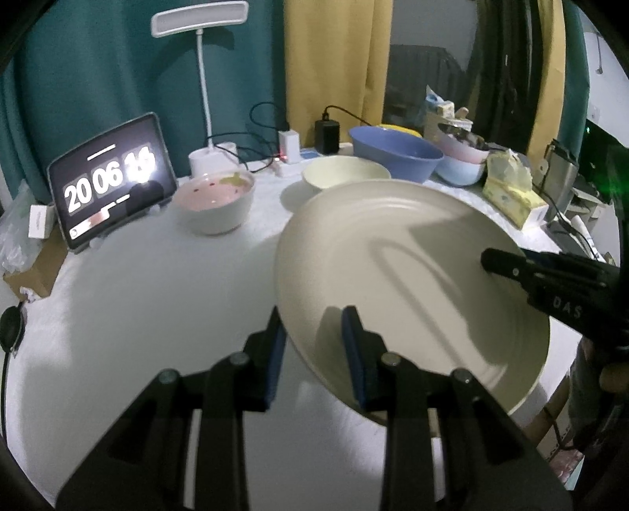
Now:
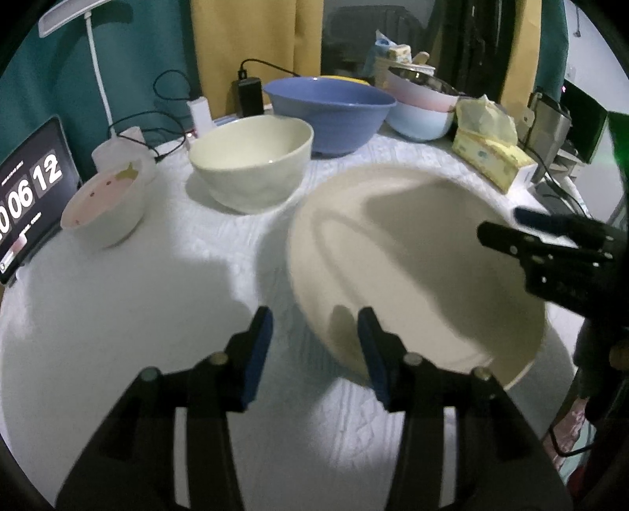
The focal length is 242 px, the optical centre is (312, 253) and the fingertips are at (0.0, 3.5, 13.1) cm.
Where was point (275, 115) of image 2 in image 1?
[359, 157]
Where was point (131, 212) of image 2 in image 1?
[235, 212]
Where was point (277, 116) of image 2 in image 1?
[360, 158]
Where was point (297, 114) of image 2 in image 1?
[375, 159]
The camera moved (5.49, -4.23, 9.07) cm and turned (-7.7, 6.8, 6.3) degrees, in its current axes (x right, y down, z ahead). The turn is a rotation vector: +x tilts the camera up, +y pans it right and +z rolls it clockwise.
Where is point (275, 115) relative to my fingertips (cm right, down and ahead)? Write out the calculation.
Match in image 1: (359, 157)
Lens distortion: too large to triangulate
Depth ≈ 23.5 cm
Right of the camera ≈ -4.2 cm
Down from the camera ≈ -15.4 cm
From the fingertips = (right, down, depth) - fingertips = (-4.2, -15.4, 23.5) - (0.0, 3.5, 13.1) = (-4.2, -18.9, 10.4) cm
Between the fingers? no
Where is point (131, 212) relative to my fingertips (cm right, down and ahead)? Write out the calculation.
Match in image 1: (235, 212)
Lens distortion: too large to triangulate
Depth ≈ 19.4 cm
Right of the camera ≈ -18.7 cm
Down from the camera ≈ -4.3 cm
From the fingertips = (right, down, depth) - fingertips = (-18.7, -4.3, 19.4) - (0.0, 3.5, 13.1) = (-18.7, -7.8, 6.3) cm
Between the fingers? no
